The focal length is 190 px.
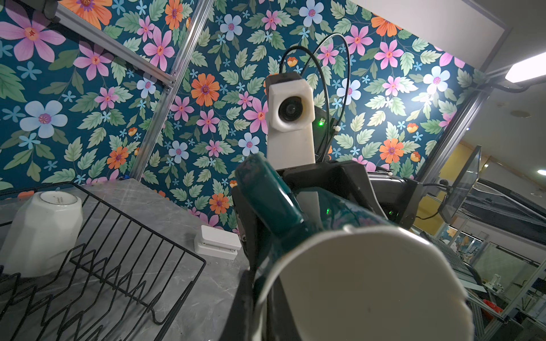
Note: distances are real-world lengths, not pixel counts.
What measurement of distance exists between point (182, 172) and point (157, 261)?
1.303 feet

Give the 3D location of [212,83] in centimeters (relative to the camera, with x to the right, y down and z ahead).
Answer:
(-19.9, -33.1, 75.8)

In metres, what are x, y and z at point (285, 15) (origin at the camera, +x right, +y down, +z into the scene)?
(0.086, -0.546, 0.705)

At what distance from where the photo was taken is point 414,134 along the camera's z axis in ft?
2.326

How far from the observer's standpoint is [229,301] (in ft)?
1.608

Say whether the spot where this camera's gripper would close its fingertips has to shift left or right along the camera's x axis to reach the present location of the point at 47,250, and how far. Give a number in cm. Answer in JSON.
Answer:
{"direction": "left", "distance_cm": 33.4}

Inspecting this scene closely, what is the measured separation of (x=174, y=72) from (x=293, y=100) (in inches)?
29.57

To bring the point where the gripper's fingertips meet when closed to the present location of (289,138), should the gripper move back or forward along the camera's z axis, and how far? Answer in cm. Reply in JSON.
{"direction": "forward", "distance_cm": 8.5}

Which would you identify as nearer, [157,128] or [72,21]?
[72,21]

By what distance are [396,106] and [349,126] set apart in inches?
7.01

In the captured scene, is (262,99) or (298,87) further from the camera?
(262,99)

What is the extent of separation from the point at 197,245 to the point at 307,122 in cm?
54.7

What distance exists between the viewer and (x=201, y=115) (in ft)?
2.549

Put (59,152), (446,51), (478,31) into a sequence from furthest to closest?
(478,31) > (446,51) > (59,152)

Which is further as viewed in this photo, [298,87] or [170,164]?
[170,164]

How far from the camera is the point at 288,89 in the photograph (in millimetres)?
149

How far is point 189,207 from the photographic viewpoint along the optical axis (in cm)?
83.0

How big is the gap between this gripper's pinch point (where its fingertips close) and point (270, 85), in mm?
129

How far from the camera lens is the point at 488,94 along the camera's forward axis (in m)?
0.652

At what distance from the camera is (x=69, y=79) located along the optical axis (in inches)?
17.76

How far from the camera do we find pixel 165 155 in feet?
2.663

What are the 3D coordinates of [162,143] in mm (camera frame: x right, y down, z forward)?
(-421, -114, 807)

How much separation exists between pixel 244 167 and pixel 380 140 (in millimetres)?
790

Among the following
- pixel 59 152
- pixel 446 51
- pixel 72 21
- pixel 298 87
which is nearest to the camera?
pixel 298 87

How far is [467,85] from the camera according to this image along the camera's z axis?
673 millimetres

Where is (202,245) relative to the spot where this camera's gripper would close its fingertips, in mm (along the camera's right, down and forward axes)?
(-185, 159, 497)

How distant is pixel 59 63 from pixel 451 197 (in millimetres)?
1073
